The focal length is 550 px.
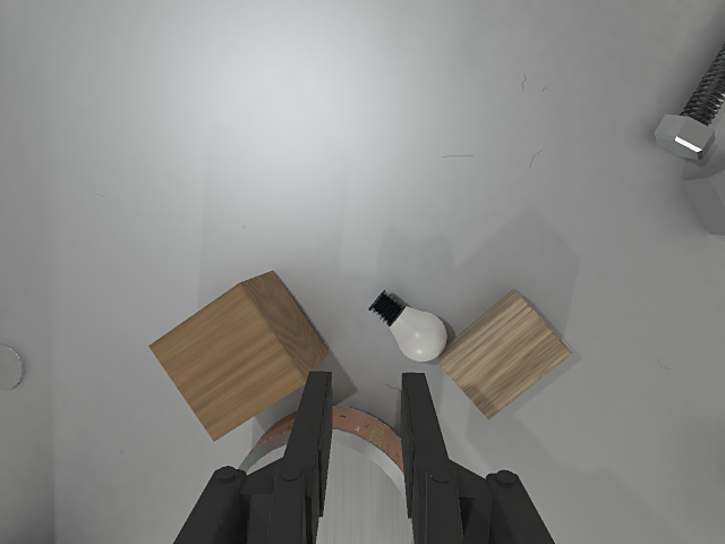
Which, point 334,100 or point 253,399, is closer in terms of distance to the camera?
point 253,399

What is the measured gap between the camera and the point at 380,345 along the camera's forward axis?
0.254 metres

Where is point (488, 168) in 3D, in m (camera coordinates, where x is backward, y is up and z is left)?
(-0.240, 0.045, -0.055)

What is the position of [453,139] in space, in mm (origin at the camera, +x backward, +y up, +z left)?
(-240, 57, -40)

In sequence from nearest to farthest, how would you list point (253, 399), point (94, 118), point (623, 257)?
point (253, 399) < point (623, 257) < point (94, 118)

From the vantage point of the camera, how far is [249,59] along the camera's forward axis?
0.248 metres

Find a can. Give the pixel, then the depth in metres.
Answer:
(352,478), 0.226 metres

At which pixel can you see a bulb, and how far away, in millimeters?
(411, 329), 232 millimeters

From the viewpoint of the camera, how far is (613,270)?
238 millimetres

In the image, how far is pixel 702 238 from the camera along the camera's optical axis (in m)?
0.231

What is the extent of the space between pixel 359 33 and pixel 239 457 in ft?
0.671

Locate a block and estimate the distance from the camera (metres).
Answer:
(502, 354), 0.228 metres

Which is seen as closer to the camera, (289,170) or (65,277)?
(289,170)

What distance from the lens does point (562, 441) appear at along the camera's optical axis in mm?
248

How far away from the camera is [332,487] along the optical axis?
228mm

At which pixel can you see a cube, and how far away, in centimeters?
[240, 354], 21.4 centimeters

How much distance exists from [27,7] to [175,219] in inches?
4.72

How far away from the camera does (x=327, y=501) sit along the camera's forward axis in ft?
0.750

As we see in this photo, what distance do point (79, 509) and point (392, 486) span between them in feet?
0.564

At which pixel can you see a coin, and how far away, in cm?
(10, 367), 27.8 cm

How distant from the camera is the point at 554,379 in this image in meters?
0.246

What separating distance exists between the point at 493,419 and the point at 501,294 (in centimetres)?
5.8
